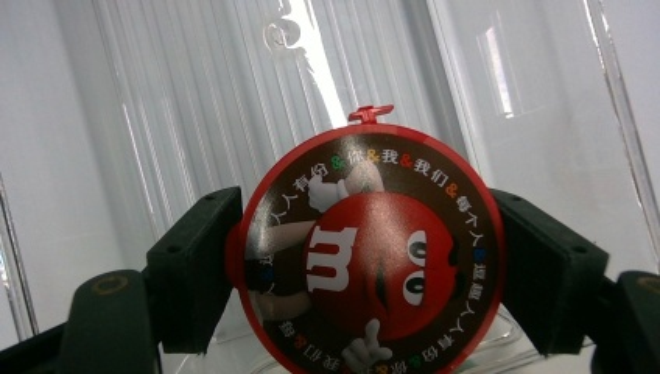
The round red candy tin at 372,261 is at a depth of 7 cm.
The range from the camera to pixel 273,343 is 7 cm.
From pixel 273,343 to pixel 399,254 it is 3 cm.
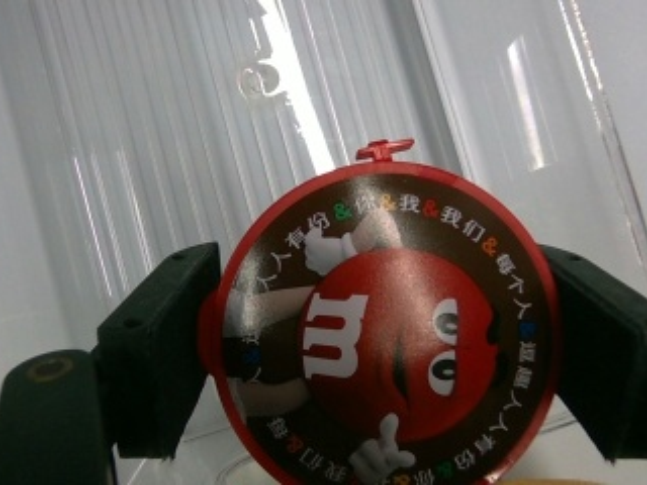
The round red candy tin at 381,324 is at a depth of 7 cm.
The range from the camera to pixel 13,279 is 16 cm.
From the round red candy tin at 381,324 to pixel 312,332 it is 1 cm.
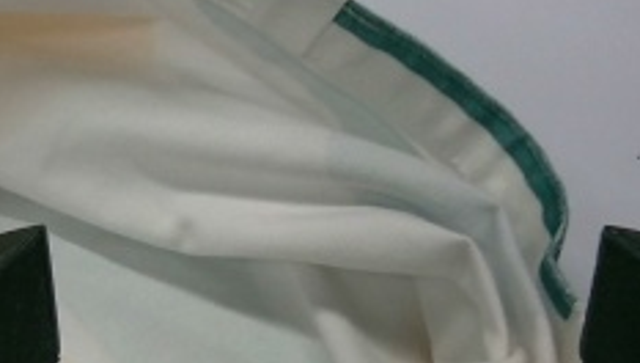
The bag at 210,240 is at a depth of 20 cm.
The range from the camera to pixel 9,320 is 7 cm.
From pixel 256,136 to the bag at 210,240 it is 4 cm.
